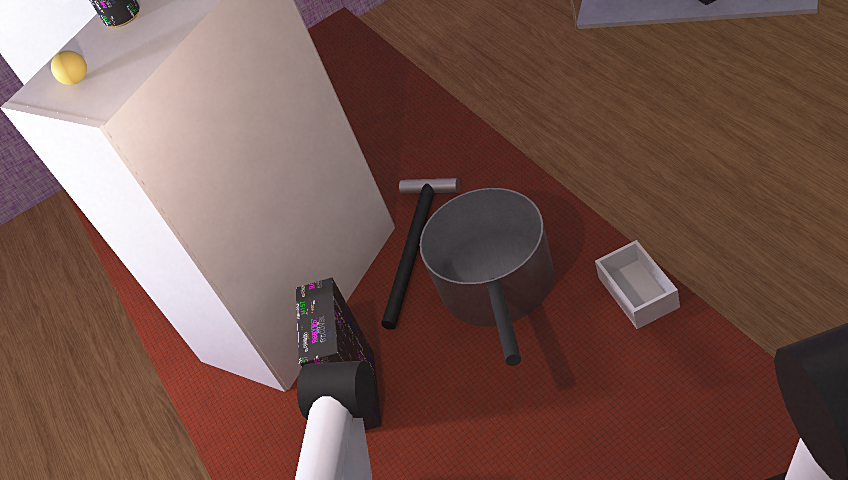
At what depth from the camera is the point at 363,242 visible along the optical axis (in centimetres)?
165.1

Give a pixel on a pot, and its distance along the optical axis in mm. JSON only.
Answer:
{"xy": [487, 251], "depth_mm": 1624}

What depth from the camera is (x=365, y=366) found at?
3.588ft

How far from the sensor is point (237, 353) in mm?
1518

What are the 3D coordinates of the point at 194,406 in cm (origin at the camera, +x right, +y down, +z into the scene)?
(-38.2, 27.7, 158.3)

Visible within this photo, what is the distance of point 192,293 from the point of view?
1.407 m

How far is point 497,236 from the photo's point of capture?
1.641 metres

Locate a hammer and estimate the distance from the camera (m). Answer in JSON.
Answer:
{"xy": [413, 239], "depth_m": 1.663}

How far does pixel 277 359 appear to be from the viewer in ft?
4.953

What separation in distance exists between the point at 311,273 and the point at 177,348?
321 millimetres

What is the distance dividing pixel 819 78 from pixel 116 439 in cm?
238.6

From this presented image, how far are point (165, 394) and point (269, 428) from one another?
1.431 m

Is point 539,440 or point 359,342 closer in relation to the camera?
point 539,440

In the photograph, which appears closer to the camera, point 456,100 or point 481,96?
point 456,100

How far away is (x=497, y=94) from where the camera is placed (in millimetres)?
3318

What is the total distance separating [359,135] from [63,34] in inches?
24.16

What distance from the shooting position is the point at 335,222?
61.75 inches

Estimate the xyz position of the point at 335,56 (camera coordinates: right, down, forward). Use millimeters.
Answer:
(-199, -412, 2136)

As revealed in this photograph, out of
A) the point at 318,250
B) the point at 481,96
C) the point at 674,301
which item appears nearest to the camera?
the point at 674,301
